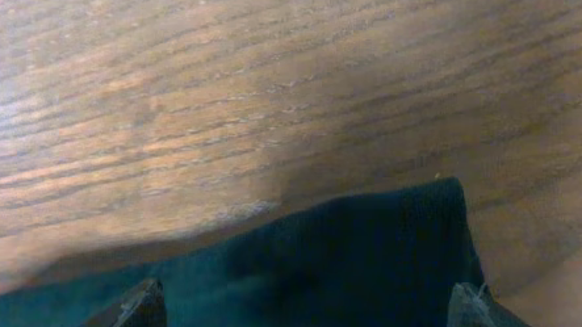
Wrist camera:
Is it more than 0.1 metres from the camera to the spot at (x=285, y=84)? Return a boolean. True
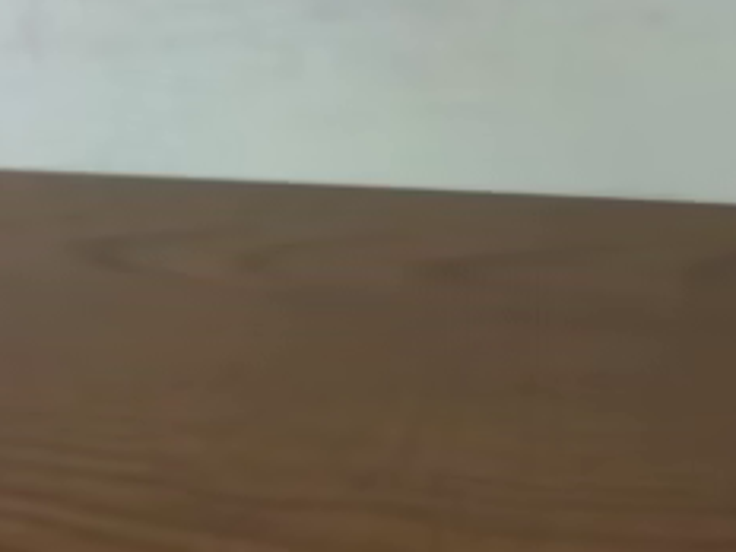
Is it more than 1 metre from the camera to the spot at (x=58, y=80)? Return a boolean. False
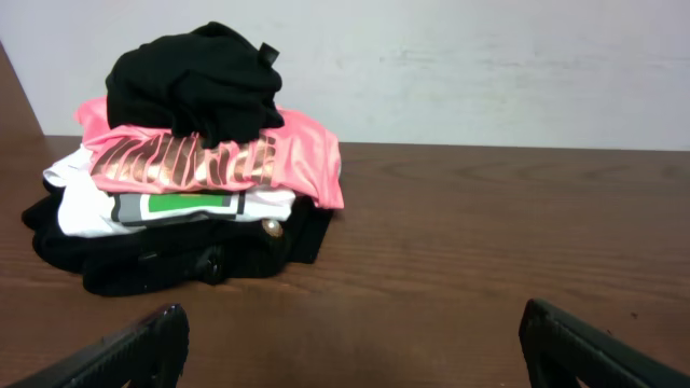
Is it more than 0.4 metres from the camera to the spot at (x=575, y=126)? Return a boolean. True
